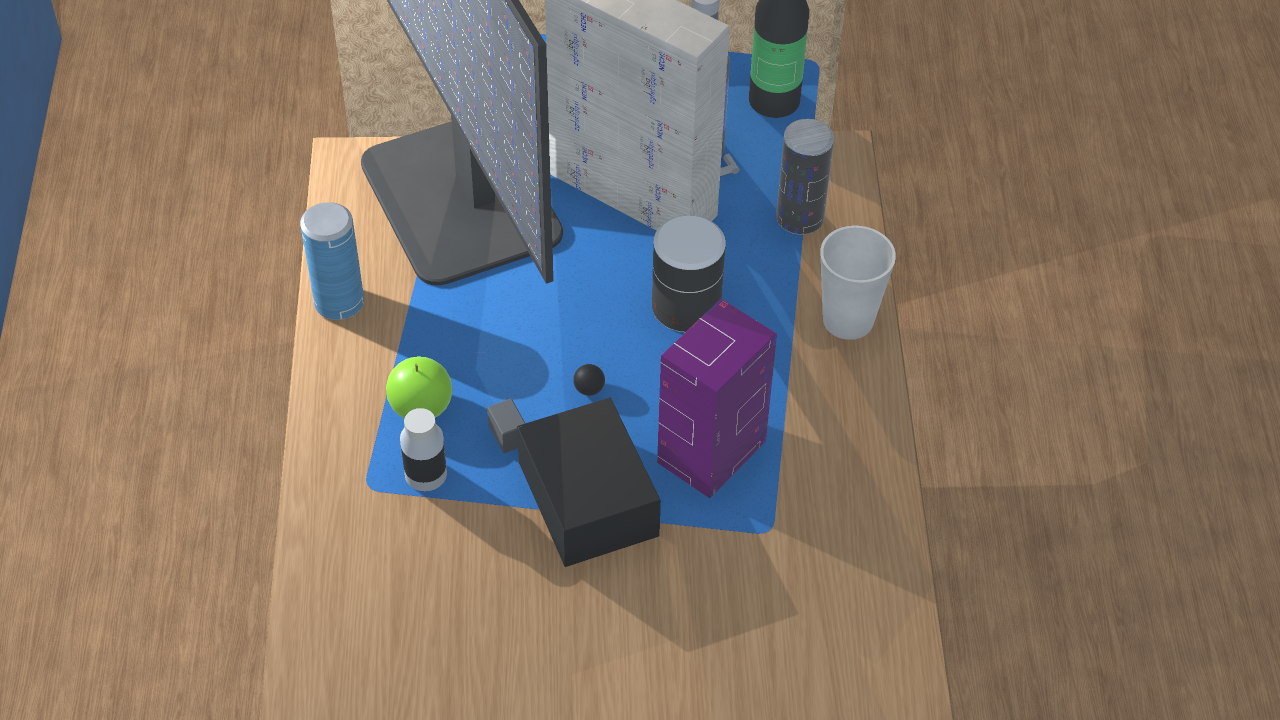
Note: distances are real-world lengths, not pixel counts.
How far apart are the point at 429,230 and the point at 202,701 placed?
2.865ft

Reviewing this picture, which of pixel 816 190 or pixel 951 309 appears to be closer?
pixel 816 190

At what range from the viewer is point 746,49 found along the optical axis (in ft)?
8.895

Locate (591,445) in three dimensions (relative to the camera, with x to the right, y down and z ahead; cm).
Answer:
(-4.7, 8.3, 200.7)

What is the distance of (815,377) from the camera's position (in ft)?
7.033

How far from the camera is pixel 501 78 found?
1.936 meters

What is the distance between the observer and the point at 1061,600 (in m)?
2.887

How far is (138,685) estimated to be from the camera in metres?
2.784

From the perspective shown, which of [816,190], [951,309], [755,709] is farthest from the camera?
[951,309]

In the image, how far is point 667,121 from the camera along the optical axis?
2.124m

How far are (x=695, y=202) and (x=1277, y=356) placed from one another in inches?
52.61

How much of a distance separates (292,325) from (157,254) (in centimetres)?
26.9

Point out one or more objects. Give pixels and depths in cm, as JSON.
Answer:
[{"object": "can", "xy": [804, 176], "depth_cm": 218.7}, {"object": "block", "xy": [505, 424], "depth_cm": 205.8}]

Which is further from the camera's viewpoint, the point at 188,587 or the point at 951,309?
the point at 951,309

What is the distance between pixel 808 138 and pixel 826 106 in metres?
0.643

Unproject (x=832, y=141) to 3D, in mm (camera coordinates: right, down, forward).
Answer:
(203, -230, 2172)

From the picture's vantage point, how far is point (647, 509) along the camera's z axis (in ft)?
6.470

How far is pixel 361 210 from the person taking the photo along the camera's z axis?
2279 millimetres
